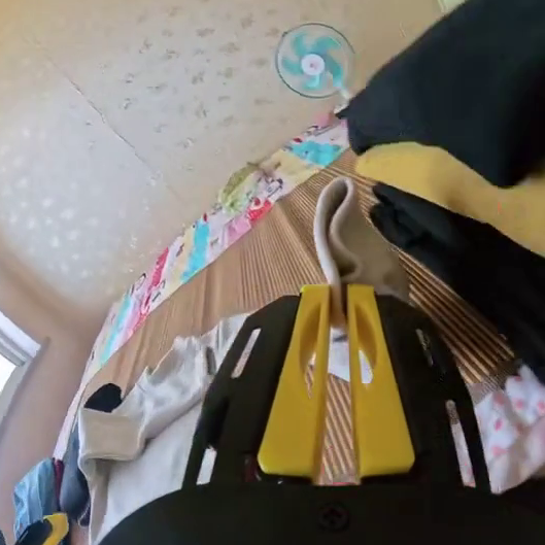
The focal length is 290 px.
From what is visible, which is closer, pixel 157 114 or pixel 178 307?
pixel 178 307

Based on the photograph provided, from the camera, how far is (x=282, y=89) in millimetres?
1719

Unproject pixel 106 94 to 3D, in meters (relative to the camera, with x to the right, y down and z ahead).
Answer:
(-1.150, -1.172, 1.586)

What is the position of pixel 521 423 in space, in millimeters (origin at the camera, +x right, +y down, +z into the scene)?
(261, 163, 204)

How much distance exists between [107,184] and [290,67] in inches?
56.49

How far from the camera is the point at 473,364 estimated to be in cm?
27.7

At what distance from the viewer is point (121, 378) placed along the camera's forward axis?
1070 millimetres

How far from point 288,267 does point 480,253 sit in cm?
49.4

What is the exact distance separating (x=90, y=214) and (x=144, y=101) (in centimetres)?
89.1

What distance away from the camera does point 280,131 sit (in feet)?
6.136

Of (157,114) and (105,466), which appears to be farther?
(157,114)

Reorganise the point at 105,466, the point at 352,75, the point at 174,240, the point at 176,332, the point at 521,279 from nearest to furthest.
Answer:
the point at 521,279, the point at 105,466, the point at 176,332, the point at 352,75, the point at 174,240

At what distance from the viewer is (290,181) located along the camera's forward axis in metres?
1.286

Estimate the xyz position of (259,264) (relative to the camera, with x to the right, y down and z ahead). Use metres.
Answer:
(-0.041, -0.025, 0.878)

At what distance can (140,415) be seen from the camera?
705 mm

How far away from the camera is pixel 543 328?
208 mm

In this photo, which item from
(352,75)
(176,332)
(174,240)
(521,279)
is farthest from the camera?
(174,240)

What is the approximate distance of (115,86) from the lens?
157.1cm

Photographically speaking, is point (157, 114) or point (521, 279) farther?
point (157, 114)

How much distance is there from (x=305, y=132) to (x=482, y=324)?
183.5 centimetres

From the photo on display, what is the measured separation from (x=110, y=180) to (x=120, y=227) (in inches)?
13.75

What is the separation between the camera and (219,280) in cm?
101.0

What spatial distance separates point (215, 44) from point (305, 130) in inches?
33.09
